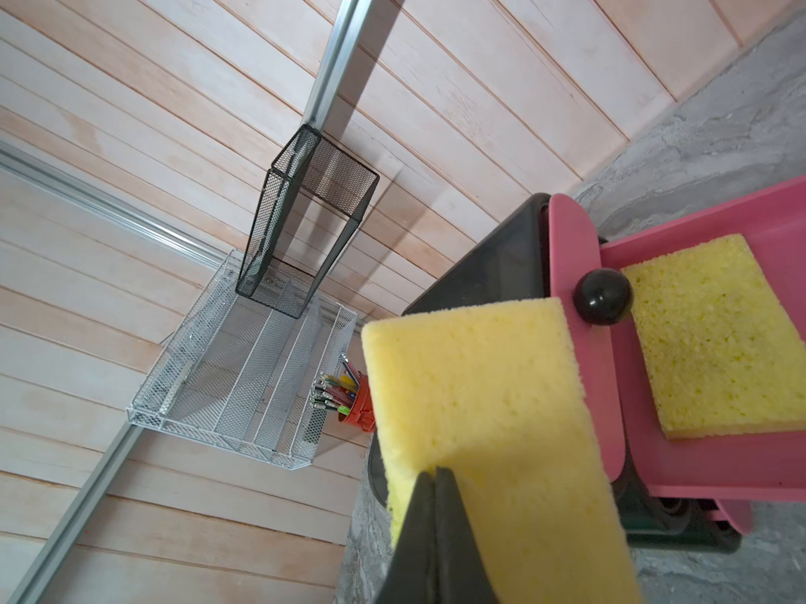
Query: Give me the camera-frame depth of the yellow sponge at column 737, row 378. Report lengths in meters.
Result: roughly 0.193 meters
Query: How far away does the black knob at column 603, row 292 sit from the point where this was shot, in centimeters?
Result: roughly 18.5 centimeters
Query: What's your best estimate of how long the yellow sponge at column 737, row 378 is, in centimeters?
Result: roughly 11.9 centimeters
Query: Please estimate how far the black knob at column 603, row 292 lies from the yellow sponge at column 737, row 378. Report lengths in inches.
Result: roughly 3.7 inches
